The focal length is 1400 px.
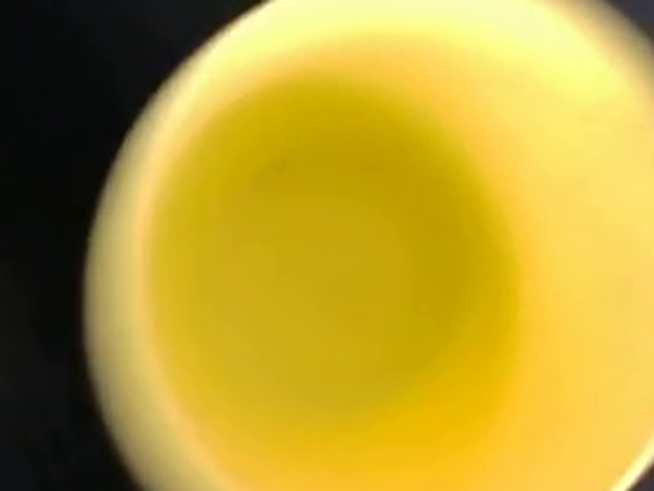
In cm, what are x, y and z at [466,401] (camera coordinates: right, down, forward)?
(2.3, 2.6, 24.2)

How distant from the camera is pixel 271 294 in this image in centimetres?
25.3

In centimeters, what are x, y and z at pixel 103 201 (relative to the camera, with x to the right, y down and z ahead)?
(-4.0, -0.8, 25.0)

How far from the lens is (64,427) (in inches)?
9.78

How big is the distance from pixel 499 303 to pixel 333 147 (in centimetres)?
4.0

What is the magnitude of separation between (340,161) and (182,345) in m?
0.043

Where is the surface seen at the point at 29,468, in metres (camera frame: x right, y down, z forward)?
(-0.053, 0.040, 0.247)

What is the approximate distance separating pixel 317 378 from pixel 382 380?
0.012 metres

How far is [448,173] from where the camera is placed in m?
0.246

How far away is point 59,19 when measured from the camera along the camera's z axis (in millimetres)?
250

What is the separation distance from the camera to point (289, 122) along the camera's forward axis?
0.796ft

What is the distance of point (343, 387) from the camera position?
0.830 ft

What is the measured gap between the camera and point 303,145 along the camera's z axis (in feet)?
0.821

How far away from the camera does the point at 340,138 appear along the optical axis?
24.8 cm

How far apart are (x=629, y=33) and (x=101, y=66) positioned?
9.6cm

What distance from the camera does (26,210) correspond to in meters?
0.249
